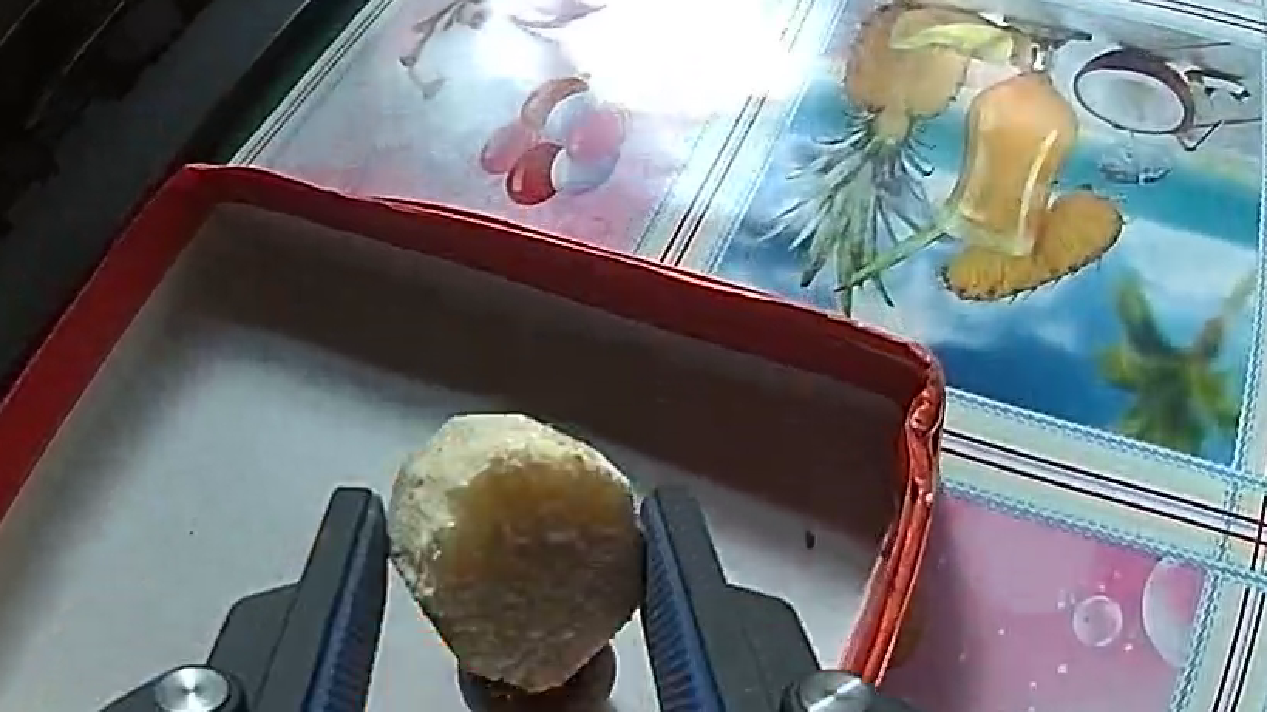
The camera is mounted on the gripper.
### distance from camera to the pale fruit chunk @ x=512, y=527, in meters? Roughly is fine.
0.11 m.

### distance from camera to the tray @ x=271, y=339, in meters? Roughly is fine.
0.23 m.

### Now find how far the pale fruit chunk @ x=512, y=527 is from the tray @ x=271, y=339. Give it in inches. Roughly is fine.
6 in.

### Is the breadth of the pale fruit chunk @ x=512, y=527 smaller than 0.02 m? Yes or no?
No.

